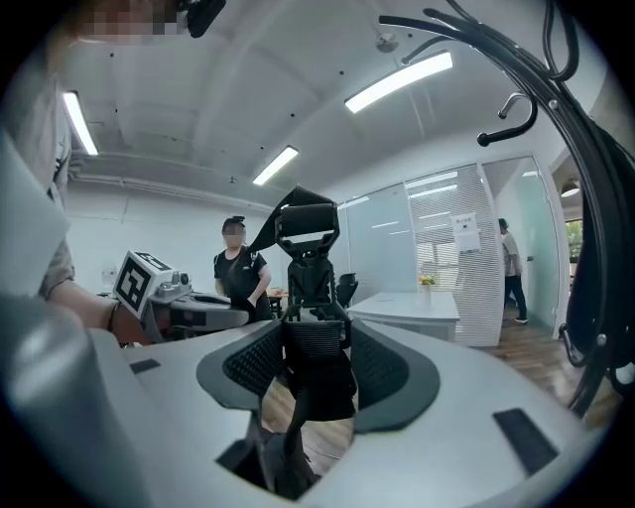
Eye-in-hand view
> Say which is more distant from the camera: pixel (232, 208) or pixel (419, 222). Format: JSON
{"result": "pixel (232, 208)"}
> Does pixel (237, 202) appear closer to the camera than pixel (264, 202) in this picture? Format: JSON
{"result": true}
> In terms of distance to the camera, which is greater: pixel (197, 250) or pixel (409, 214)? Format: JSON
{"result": "pixel (197, 250)"}
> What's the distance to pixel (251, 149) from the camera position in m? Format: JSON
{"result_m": 2.74}
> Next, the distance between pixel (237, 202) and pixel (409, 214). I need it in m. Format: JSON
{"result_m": 3.51}
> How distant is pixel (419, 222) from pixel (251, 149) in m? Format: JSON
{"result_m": 3.53}
